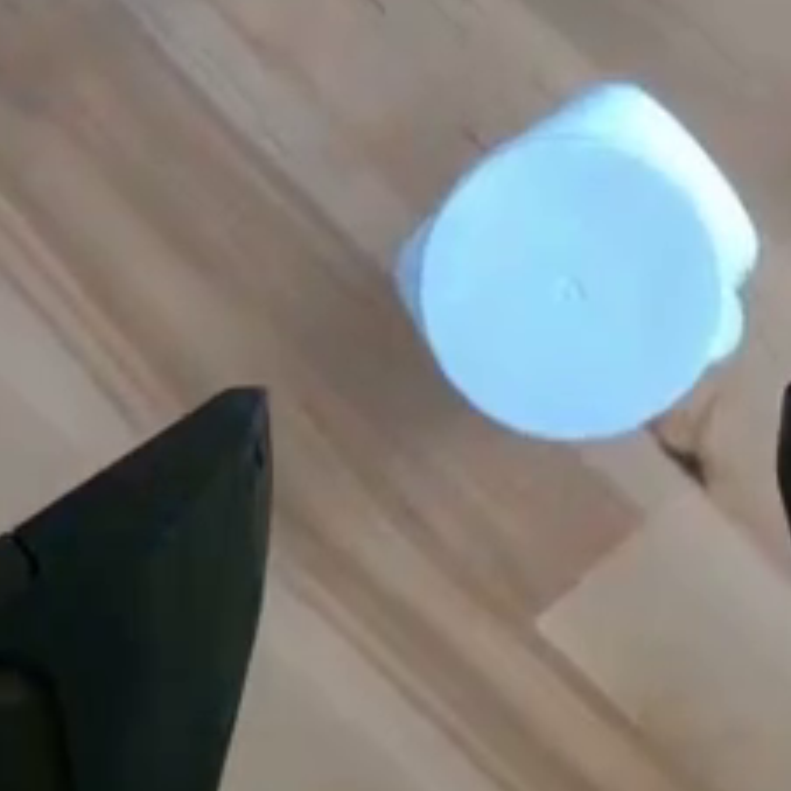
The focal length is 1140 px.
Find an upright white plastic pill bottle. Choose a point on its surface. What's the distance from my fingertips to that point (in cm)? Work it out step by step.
Where the fingertips would meet: at (546, 431), depth ≈ 10.9 cm
Upright white plastic pill bottle: at (579, 264), depth ≈ 14.3 cm
Ahead = object depth − fingertip depth = 14.3 − 10.9 = 3.4 cm
Right of the fingertips ≈ 0.7 cm
Down from the fingertips ≈ -1.5 cm
Total distance = √(ahead² + right² + down²) = √(3.4² + 0.7² + (-1.5)²) = 3.8 cm
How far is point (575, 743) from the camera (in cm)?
23.7
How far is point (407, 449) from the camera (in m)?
0.24
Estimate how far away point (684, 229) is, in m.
0.14
